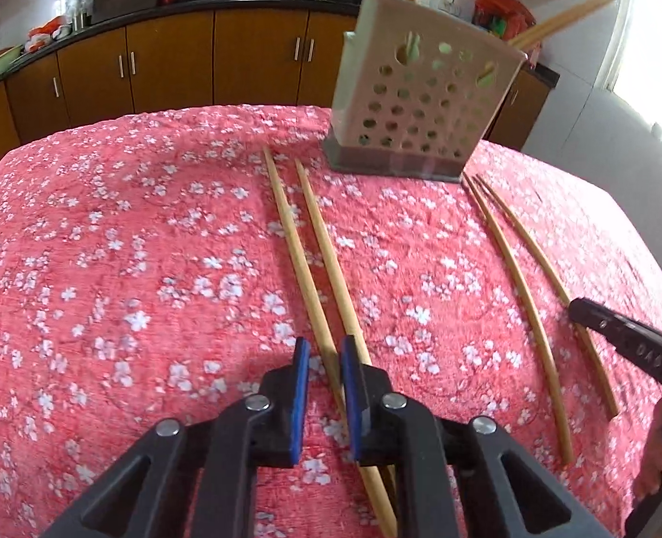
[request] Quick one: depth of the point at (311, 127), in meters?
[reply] 0.269 meters
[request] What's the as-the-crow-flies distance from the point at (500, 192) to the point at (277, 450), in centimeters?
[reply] 31.5 centimeters
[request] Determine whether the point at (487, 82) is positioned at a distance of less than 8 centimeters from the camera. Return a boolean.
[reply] false
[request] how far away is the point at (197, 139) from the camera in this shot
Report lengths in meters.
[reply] 0.231 meters
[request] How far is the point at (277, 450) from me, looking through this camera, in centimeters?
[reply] 6.3 centimeters
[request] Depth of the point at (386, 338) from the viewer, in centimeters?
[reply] 14.4 centimeters
